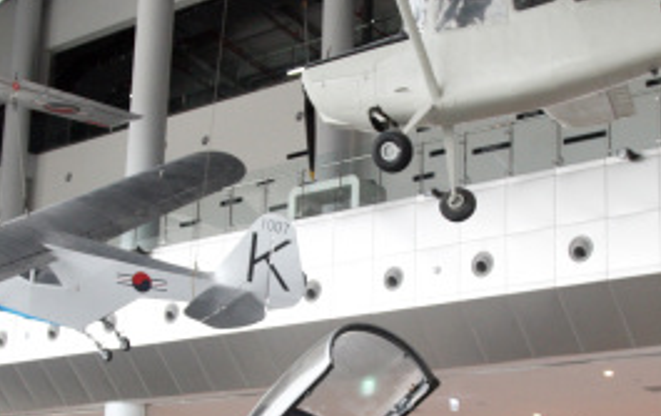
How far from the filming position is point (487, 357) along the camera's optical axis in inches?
649

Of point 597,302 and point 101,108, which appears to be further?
point 101,108

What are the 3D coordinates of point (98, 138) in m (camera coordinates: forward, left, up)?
(30.31, 5.91, 1.76)

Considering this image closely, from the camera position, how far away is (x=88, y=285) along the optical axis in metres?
13.9

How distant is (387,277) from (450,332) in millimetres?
1211

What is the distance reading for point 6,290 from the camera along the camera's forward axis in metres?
14.6

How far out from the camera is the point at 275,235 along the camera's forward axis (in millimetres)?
14329

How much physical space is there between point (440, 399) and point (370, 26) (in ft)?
31.8

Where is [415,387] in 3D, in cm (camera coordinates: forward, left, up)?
(615, -44, -94)

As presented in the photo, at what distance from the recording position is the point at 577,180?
15.3 m

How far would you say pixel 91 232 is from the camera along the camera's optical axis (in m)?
13.1

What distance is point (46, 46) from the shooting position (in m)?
31.5

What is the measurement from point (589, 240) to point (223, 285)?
183 inches

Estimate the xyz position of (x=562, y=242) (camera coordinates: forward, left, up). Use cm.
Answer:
(1521, -296, -45)

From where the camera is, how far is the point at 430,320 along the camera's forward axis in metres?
16.6

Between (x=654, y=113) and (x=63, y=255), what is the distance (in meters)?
7.38

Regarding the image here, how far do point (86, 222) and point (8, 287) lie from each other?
90.8 inches

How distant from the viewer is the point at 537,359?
1622 centimetres

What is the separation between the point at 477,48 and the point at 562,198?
434 centimetres

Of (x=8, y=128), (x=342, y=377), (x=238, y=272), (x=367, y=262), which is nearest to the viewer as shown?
(x=342, y=377)

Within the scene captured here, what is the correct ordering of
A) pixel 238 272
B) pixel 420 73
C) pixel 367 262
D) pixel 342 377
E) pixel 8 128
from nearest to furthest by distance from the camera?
pixel 342 377
pixel 420 73
pixel 238 272
pixel 367 262
pixel 8 128

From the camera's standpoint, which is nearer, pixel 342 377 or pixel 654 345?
pixel 342 377

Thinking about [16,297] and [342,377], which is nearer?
[342,377]
